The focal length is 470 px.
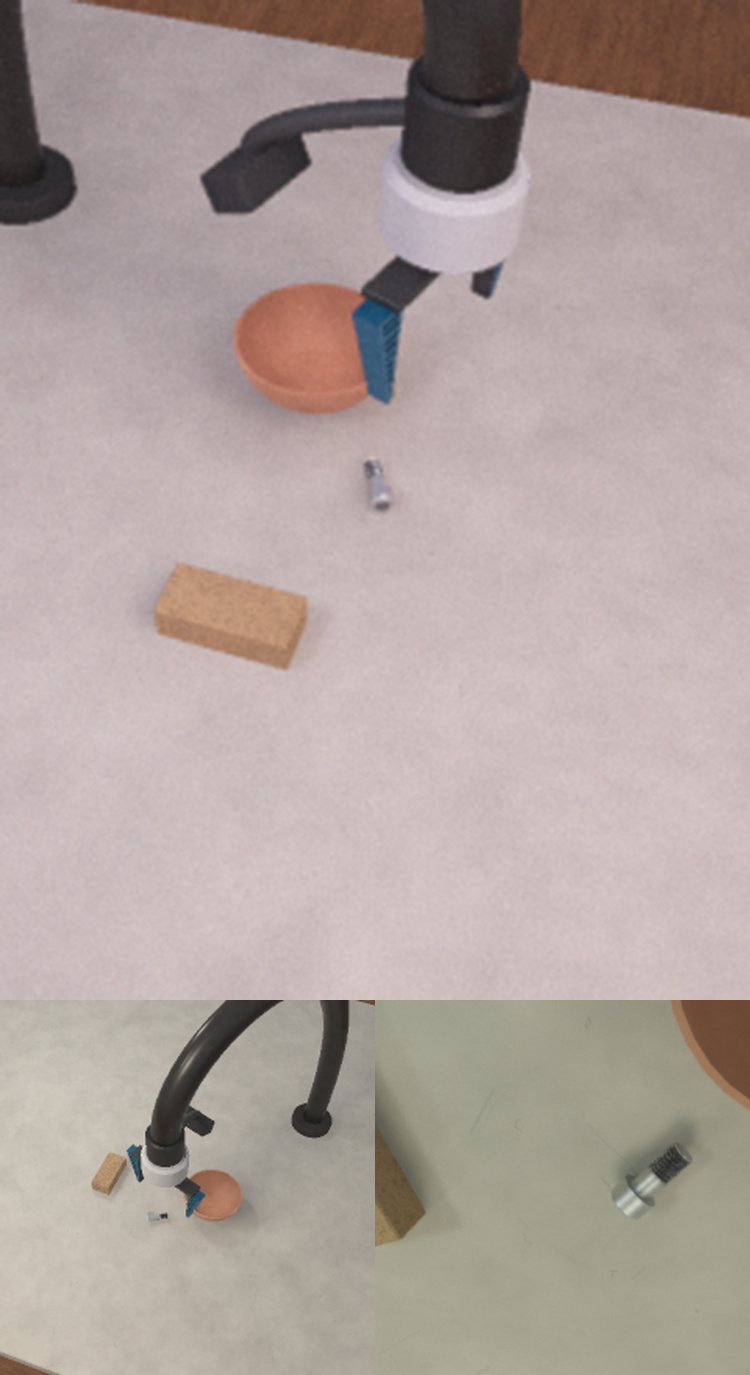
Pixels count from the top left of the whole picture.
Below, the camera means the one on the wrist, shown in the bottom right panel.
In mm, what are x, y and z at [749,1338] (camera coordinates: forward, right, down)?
(245, 102, 84)

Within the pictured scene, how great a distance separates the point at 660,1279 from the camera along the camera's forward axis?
238 millimetres

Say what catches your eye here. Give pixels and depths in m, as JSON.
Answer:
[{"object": "bolt", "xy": [649, 1182], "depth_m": 0.200}]

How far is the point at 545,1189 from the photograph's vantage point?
228mm

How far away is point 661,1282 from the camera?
0.239 metres

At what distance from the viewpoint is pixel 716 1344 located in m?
0.250

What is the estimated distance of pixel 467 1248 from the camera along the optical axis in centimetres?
25.0

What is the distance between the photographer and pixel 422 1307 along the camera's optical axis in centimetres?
27.1

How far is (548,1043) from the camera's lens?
0.198 meters

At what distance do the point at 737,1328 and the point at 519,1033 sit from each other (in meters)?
0.184

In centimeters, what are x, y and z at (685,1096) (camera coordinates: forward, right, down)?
(19.6, 5.2, -3.9)

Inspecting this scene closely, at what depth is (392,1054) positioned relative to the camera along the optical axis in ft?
0.700
